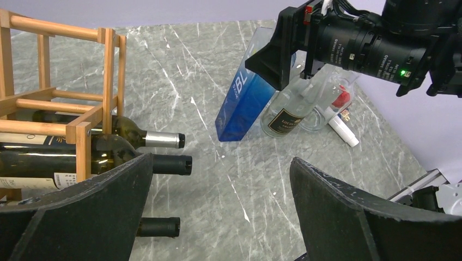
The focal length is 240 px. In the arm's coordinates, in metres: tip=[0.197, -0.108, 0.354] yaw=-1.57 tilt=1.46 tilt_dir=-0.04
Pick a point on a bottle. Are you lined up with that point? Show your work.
Bottle: at (37, 156)
Where the gripper would land, going straight down: (177, 229)
Offset right in the picture ≈ -0.172 m
Offset up in the picture ≈ 0.049 m
Picture right, in the arm's axes = (cos(yaw), sin(yaw)) = (cos(-1.57), sin(-1.57)) = (0.001, -1.000)
Picture up, in the arm's axes = (-sin(yaw), cos(yaw)) = (1.000, 0.001)
Move = offset right * picture right + offset up * picture up = -0.172 * (0.001, -1.000) + 0.049 * (1.000, 0.001) = (0.049, 0.172) m
Target = tip + move = (0.197, -0.108) + (0.049, 0.172) = (0.246, 0.064) m
Distance to move = sqrt(0.049^2 + 0.172^2) = 0.179 m
Lined up (within 0.02 m)? 0.179 >= 0.02, so no
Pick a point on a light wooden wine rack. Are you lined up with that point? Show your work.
Light wooden wine rack: at (74, 130)
Where the gripper would land, going straight down: (177, 229)
Offset right in the picture ≈ -0.127 m
Offset up in the picture ≈ 0.061 m
Picture right, in the arm's axes = (cos(yaw), sin(yaw)) = (cos(-1.57), sin(-1.57)) = (0.001, -1.000)
Picture up, in the arm's axes = (-sin(yaw), cos(yaw)) = (1.000, 0.001)
Move = offset right * picture right + offset up * picture up = -0.127 * (0.001, -1.000) + 0.061 * (1.000, 0.001) = (0.061, 0.127) m
Target = tip + move = (0.197, -0.108) + (0.061, 0.127) = (0.258, 0.019) m
Distance to move = sqrt(0.061^2 + 0.127^2) = 0.141 m
Lined up (within 0.02 m)? 0.141 >= 0.02, so no
